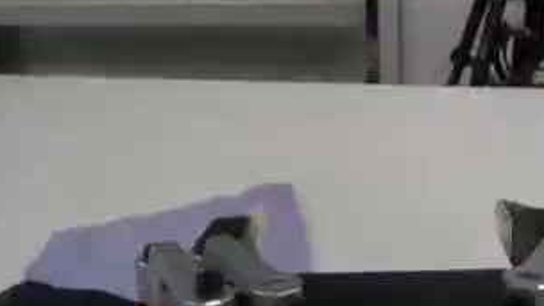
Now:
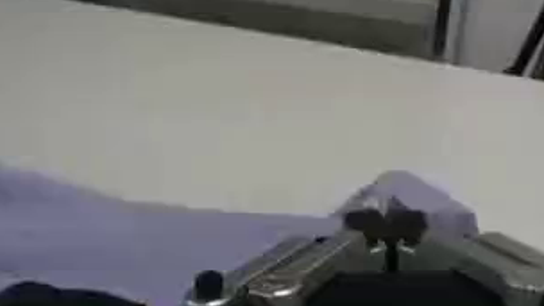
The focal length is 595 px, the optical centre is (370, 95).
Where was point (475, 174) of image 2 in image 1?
[411, 226]
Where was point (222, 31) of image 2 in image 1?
[123, 85]
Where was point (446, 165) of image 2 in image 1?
[378, 220]
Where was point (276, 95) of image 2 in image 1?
[184, 160]
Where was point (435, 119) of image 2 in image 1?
[364, 159]
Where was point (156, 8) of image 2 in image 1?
[78, 41]
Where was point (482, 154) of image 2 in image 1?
[418, 198]
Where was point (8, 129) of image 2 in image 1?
out of view
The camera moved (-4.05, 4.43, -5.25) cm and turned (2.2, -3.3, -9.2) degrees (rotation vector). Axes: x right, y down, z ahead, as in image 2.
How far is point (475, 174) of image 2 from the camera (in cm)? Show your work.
In image 1: (411, 226)
Lens distortion: small
Without the rotation = (411, 226) rotated by (-2.2, 3.3, 9.2) degrees = (422, 258)
Disparity in y = 258 - 174 = 84 px
Pixels from centre = 258 - 95 = 163 px
Depth = (focal length * move down - pixels from centre * move ahead) / disparity = (595 * 4.43 - 163 * (-5.25)) / 84 = (2635.85 - (-855.75)) / 84 = 3491.6 / 84 = 41.6 cm
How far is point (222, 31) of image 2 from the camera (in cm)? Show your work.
In image 1: (123, 85)
Lens distortion: small
Without the rotation = (123, 85) rotated by (-2.2, 3.3, 9.2) degrees = (165, 72)
Disparity in x = 165 - 222 = -57 px
Pixels from centre = 165 - 370 = -205 px
Depth = (focal length * move right - pixels from centre * move ahead) / disparity = (595 * (-4.05) - (-205) * (-5.25)) / (-57) = (-2409.75 - 1076.25) / (-57) = -3486 / (-57) = 61.2 cm
